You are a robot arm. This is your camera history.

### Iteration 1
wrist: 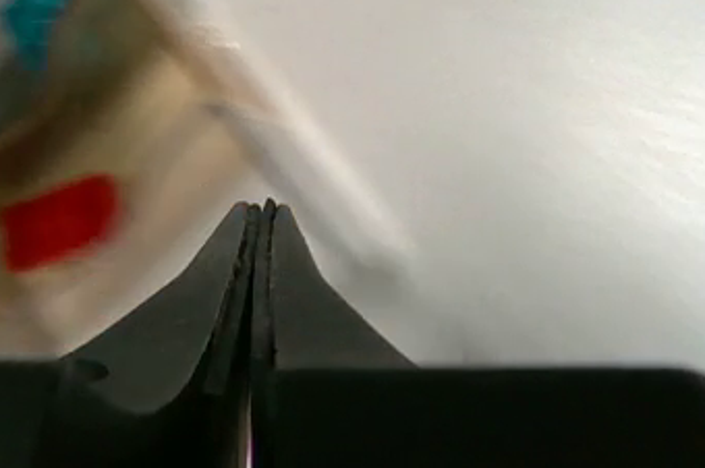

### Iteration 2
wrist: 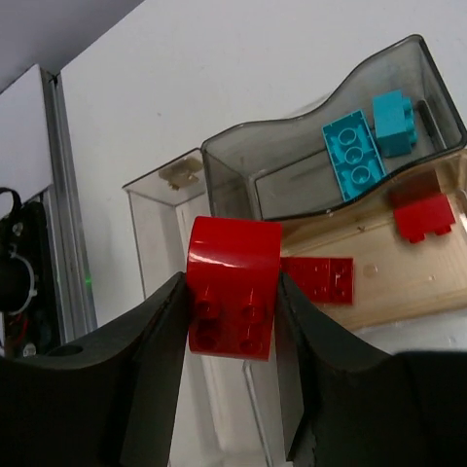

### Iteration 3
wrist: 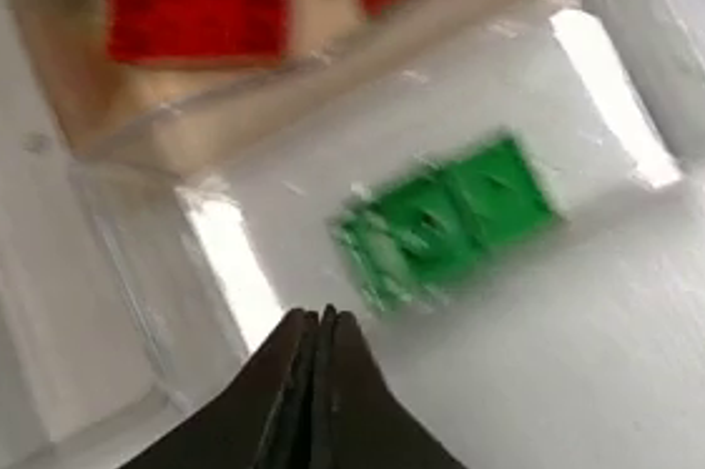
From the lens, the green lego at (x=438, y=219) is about 28 cm away.
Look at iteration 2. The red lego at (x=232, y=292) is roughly 3 cm across.
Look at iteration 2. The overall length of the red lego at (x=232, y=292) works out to 5 cm.
